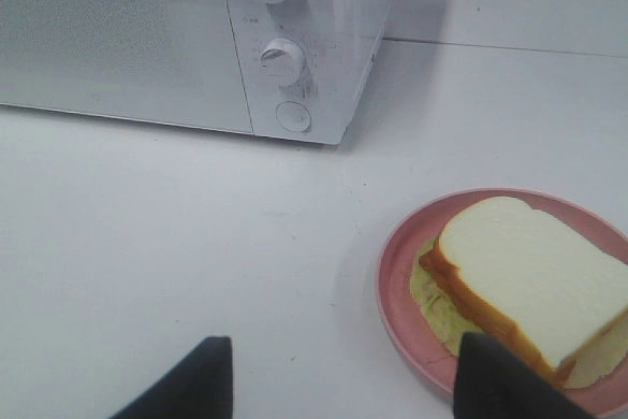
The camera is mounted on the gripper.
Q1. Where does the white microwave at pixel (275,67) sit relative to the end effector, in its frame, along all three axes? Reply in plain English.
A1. My fingers reach the white microwave once I move 5.1 centimetres left, 4.2 centimetres up and 38.8 centimetres forward.

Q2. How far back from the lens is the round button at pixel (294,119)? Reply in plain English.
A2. The camera depth at the round button at pixel (294,119) is 52.7 centimetres.

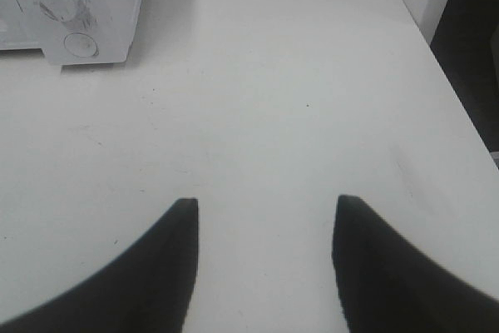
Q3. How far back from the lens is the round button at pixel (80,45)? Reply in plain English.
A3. The camera depth at the round button at pixel (80,45) is 48.8 centimetres.

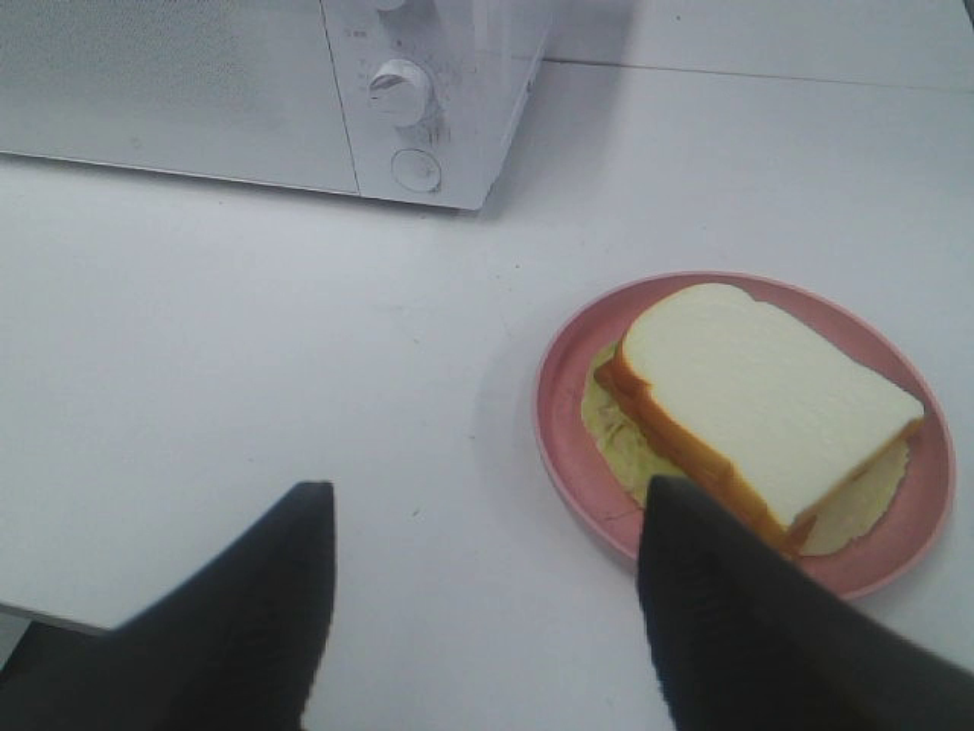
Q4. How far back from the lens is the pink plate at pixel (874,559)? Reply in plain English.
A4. The camera depth at the pink plate is 35.5 centimetres.

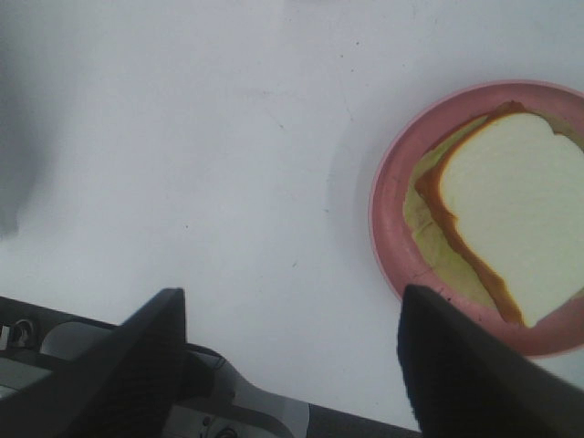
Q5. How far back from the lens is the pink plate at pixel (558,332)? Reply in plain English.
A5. The camera depth at the pink plate is 34.9 centimetres.

